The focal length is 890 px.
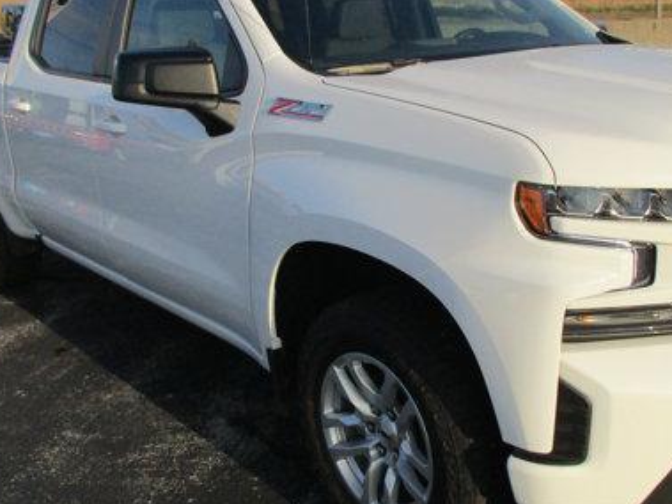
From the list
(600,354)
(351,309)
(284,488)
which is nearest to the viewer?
(600,354)

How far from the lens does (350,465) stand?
110 inches

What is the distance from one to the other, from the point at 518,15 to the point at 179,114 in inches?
56.3

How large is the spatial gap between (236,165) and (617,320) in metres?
1.39

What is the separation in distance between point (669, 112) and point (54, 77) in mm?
2964

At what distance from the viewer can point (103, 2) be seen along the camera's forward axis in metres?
3.97

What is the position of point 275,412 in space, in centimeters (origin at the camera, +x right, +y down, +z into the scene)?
(-24, 66, 376)

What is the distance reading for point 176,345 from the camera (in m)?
4.59

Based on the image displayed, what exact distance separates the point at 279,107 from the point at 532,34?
1227 mm

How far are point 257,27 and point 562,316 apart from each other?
5.03 ft

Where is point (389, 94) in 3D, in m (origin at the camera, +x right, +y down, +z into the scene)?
(0.15, -0.43, 2.46)

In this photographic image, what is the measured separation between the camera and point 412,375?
2334 millimetres

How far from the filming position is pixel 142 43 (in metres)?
3.67

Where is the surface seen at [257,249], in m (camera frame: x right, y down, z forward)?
(-0.24, -0.01, 2.86)

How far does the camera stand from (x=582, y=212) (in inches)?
78.7

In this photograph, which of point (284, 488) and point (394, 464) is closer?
point (394, 464)

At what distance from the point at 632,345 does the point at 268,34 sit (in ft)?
5.23

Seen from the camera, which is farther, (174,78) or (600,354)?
(174,78)

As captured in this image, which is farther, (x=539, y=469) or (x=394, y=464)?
(x=394, y=464)

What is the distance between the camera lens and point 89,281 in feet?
19.1

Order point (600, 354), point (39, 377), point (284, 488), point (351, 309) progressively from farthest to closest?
point (39, 377), point (284, 488), point (351, 309), point (600, 354)

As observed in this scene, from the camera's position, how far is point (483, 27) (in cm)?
343

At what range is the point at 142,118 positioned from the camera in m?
3.40
